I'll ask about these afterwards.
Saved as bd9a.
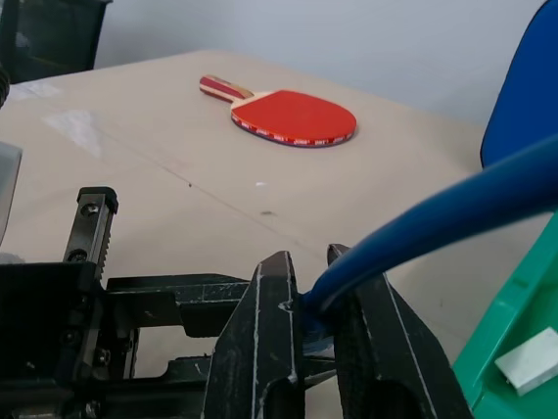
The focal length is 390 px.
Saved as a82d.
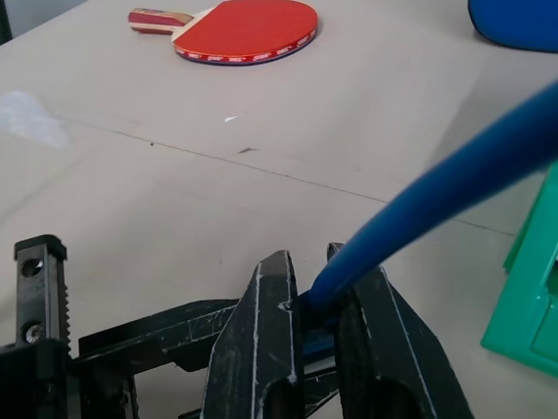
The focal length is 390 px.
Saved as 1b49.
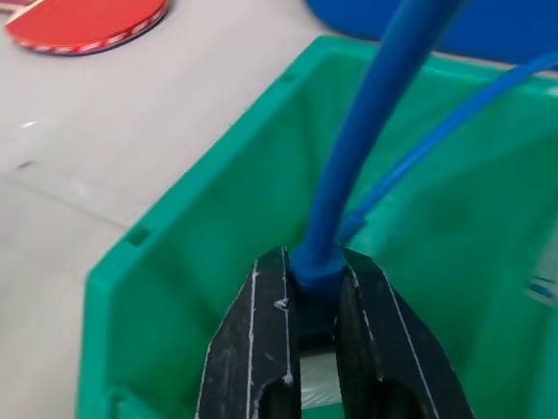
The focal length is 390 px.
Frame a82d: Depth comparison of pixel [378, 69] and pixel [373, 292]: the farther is pixel [378, 69].
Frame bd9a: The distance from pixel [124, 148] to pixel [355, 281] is 15.0 inches.
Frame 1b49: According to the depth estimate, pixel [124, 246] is 4.5 inches from the camera.
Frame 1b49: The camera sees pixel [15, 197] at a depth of 10.1 inches.
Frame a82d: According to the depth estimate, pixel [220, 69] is 14.6 inches from the camera.
